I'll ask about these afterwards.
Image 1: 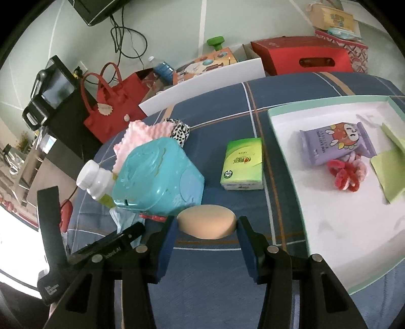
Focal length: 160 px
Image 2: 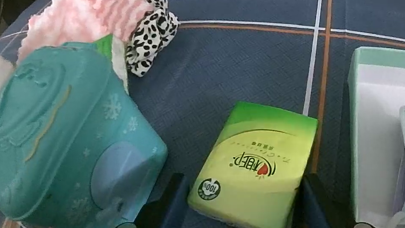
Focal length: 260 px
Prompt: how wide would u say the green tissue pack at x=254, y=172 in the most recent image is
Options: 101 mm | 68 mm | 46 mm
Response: 46 mm

